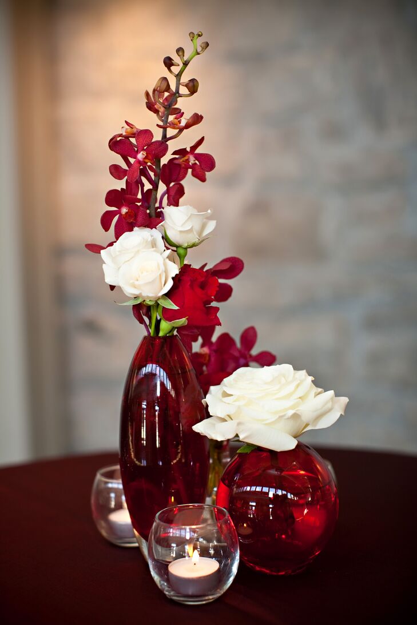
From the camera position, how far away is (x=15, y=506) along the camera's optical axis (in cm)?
104

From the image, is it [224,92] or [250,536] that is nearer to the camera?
[250,536]

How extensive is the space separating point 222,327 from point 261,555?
146cm

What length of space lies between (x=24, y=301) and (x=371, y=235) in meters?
1.16

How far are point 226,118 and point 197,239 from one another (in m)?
1.48

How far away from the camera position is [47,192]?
2.35 m

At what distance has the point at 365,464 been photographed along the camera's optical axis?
1.25 metres

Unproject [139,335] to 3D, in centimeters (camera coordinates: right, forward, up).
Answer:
(-24, 236, -8)

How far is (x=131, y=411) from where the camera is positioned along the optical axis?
0.81 meters

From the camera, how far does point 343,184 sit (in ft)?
7.00

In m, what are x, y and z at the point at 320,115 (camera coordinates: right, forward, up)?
(0.35, 2.14, 0.62)

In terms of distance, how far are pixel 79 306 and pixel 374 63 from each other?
1263 mm

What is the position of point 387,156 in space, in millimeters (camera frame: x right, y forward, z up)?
(555, 2092, 484)

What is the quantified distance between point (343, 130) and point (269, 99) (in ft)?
0.85

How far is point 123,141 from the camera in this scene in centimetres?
82

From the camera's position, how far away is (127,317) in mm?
2326

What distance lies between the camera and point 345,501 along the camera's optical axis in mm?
1031

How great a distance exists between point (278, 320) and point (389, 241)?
0.43 meters

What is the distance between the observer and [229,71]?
7.18ft

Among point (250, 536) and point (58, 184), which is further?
point (58, 184)

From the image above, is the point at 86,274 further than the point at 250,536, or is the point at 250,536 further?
the point at 86,274
